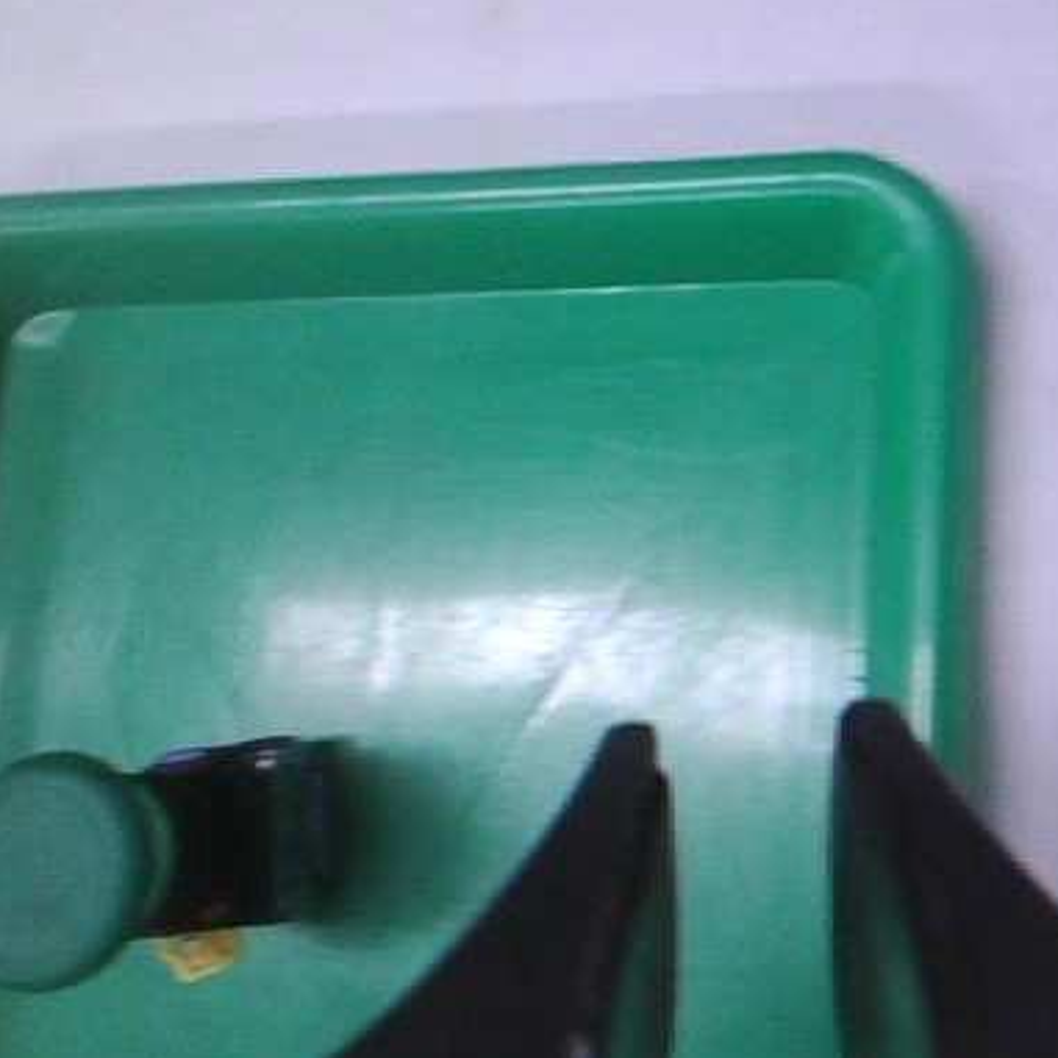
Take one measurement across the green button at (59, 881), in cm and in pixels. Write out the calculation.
Real span ≈ 3.6 cm
Edge pixels: (59, 753), (59, 984)
Span in pixels = 984 - 753 = 231 px
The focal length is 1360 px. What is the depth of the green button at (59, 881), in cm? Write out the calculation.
Depth = focal length * real span / span in pixels = 1360 * 3.6 / 231 = 21.2 cm
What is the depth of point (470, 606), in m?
0.304
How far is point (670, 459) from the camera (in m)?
0.304
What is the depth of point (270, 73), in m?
0.341
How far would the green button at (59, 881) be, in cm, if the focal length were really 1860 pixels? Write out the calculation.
Depth = focal length * real span / span in pixels = 1860 * 3.6 / 231 = 29.0 cm
